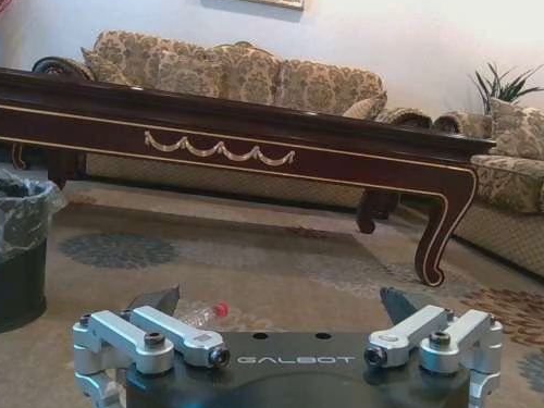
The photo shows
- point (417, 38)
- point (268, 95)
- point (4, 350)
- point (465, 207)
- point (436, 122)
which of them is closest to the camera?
point (4, 350)

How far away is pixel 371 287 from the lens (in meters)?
1.354

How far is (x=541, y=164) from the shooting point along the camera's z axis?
1.681m

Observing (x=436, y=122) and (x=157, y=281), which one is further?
(x=436, y=122)

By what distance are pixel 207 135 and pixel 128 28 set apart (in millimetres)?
2294

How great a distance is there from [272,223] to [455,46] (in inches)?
94.42

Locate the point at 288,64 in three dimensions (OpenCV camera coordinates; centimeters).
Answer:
(11.8, -99.3, 302.3)

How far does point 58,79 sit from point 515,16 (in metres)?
3.564

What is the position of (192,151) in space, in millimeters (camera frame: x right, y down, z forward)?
(-242, -158, 1279)

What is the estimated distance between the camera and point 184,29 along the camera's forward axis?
314.3 centimetres

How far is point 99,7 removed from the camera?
9.993 ft

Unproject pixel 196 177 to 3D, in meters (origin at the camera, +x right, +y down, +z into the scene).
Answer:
(-0.434, -0.150, 2.427)

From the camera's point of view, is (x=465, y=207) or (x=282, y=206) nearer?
(x=465, y=207)

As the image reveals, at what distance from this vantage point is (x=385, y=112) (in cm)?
257.7

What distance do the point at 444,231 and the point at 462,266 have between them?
439 mm

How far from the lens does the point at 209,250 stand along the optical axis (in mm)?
1485

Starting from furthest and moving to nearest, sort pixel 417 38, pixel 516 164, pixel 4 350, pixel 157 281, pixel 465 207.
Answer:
pixel 417 38 > pixel 516 164 > pixel 465 207 > pixel 157 281 > pixel 4 350

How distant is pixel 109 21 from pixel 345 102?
6.006 ft

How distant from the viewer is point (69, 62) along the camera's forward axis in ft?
7.438

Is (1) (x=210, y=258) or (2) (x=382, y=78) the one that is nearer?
(1) (x=210, y=258)

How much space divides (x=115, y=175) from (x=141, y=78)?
0.826 meters

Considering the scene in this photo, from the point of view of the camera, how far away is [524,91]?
3.191 metres

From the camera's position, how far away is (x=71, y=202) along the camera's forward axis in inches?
70.93
